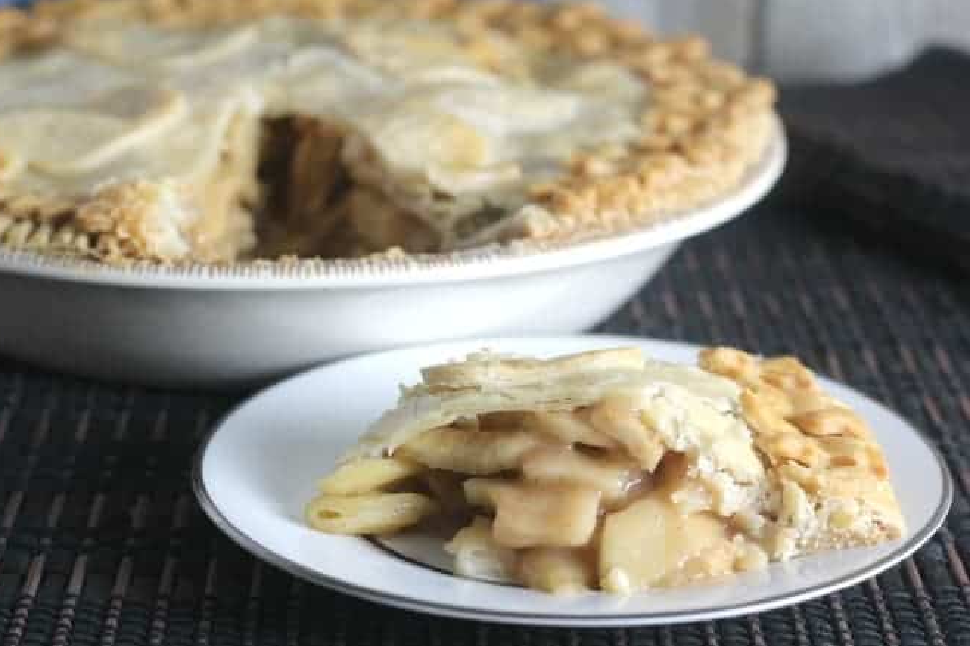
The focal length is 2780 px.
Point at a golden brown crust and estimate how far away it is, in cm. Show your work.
Position in the image: (813, 455)
Opposite edges: (734, 348), (871, 543)
Apparent size = sqrt((871 - 734)**2 + (543 - 348)**2) = 238 px
Physical size ~ 5.5 cm
Depth = focal length * physical size / apparent size = 2780 * 5.5 / 238 = 64.2 cm
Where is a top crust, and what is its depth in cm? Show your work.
Position in the image: (690, 415)
Opposite edges: (425, 375), (889, 481)
Apparent size = sqrt((889 - 425)**2 + (481 - 375)**2) = 476 px
Physical size ~ 11.0 cm
Depth = focal length * physical size / apparent size = 2780 * 11.0 / 476 = 64.2 cm
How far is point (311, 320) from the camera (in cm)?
75.8
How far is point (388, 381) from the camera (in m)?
0.732
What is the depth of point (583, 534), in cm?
61.8
